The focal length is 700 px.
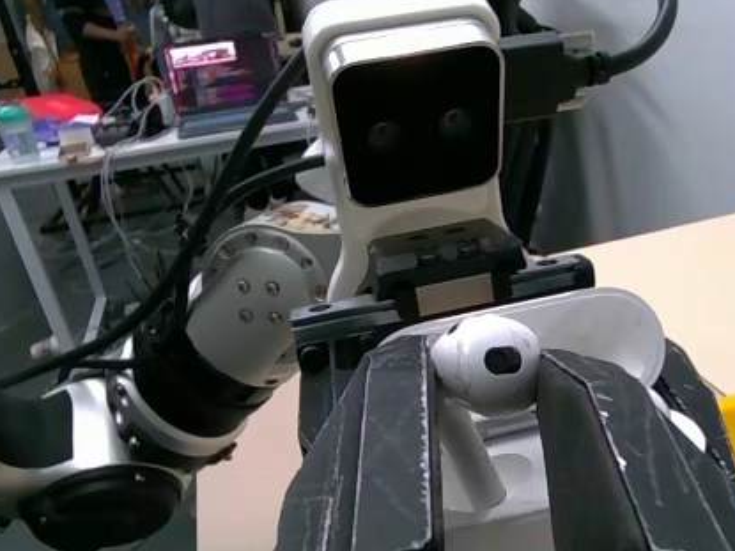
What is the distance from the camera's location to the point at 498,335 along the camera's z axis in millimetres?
100

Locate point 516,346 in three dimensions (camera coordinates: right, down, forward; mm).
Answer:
(22, 10, 99)

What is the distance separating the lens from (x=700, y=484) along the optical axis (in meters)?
0.061

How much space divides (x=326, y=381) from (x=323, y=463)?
89 millimetres

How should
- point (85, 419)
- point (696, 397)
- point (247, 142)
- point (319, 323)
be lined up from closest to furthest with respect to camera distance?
point (696, 397)
point (319, 323)
point (247, 142)
point (85, 419)

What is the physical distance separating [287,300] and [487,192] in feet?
0.352

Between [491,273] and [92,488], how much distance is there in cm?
22.2

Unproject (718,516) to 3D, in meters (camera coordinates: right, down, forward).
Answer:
(0.032, 0.022, 0.059)

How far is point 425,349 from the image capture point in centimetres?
8.8

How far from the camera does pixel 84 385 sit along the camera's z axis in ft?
1.072

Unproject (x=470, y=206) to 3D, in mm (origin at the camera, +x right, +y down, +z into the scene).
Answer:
(27, -18, 185)

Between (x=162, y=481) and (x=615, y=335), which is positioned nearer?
(x=615, y=335)

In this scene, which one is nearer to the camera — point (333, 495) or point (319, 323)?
point (333, 495)

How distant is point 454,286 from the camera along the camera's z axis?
16.3 centimetres

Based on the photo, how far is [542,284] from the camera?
6.60 inches

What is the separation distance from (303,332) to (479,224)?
0.183 feet

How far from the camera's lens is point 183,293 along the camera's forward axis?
28.0cm

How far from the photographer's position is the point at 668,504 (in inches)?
2.33

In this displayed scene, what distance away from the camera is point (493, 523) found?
4.26 inches

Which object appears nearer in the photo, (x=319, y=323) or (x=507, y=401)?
(x=507, y=401)

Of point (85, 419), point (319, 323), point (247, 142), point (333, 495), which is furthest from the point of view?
point (85, 419)

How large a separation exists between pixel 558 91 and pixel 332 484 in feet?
0.482

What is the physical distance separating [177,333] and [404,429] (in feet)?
0.763
